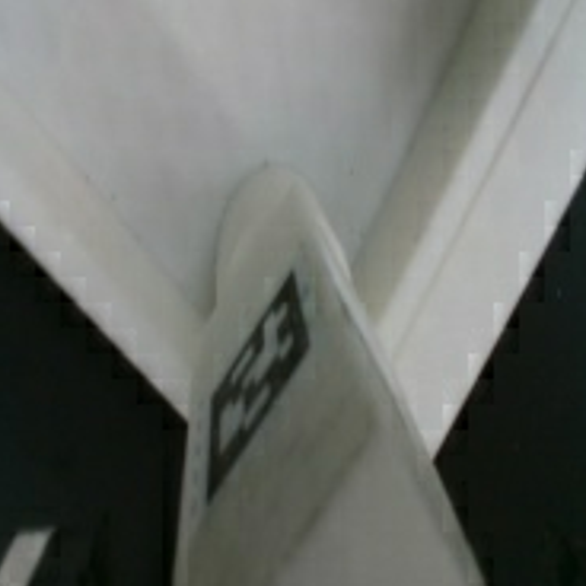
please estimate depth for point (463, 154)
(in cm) The depth is 12.3 cm.
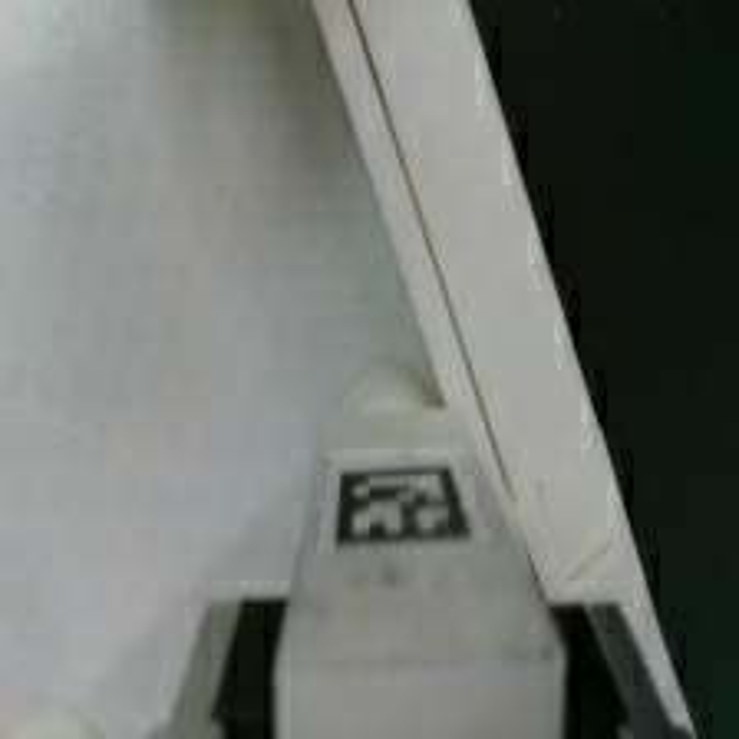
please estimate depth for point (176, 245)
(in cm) The depth is 14.3 cm.
